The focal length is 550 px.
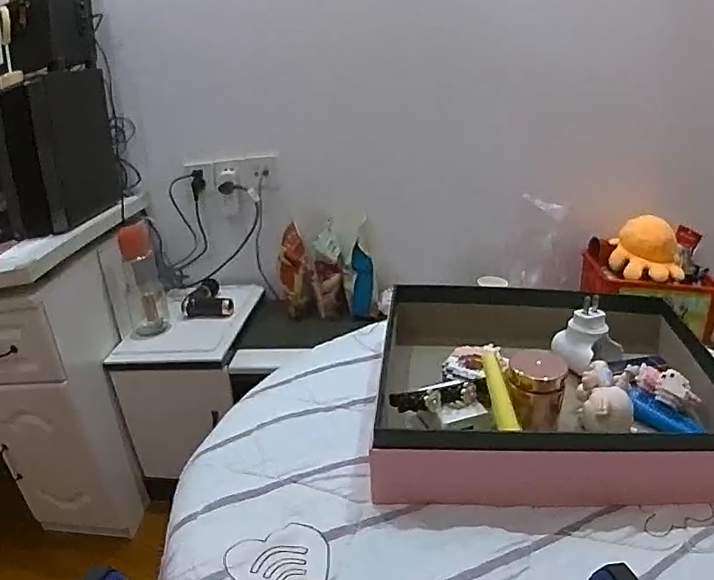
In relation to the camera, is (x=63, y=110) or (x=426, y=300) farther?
(x=63, y=110)

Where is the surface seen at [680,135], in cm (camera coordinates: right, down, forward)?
(82.3, -44.6, 120.6)

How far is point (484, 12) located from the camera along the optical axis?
3.854 feet

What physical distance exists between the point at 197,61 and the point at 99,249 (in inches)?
20.99

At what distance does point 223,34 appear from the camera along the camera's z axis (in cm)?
124.6

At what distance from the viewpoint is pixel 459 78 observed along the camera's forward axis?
123.9 centimetres

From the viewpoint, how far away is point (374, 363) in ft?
1.66

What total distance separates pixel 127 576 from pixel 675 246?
1.54 m

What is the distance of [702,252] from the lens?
1302 millimetres

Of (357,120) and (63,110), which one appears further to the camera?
(357,120)

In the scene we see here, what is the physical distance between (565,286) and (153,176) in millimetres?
1127

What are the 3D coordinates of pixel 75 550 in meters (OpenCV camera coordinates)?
(-0.733, 0.631, 1.147)

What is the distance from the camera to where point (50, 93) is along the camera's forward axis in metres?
1.01

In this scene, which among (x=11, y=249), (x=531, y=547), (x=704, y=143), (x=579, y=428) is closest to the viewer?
(x=531, y=547)

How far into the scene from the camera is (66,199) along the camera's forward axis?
3.594 feet

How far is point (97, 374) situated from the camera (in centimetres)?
112.9

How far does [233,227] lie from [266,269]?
0.15 m

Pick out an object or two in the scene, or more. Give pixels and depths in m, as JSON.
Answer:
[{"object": "copper-lidded jar", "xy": [537, 385], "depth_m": 0.373}, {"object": "white desk", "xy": [11, 323], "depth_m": 0.948}, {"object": "white plug", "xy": [582, 335], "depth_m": 0.456}, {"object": "pig figurine", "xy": [606, 409], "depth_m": 0.345}]
